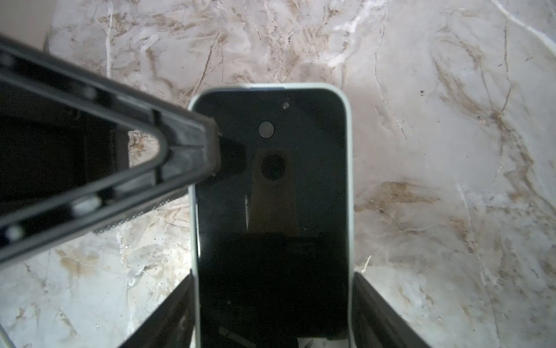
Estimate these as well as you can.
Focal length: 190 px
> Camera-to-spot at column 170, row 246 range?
0.216 meters
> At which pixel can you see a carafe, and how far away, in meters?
I can't answer that: there isn't a carafe in the photo.
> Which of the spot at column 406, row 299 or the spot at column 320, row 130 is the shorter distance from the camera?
The spot at column 320, row 130
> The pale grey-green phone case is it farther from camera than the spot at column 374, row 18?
No
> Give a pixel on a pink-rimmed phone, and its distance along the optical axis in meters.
I can't answer that: there isn't a pink-rimmed phone in the photo.
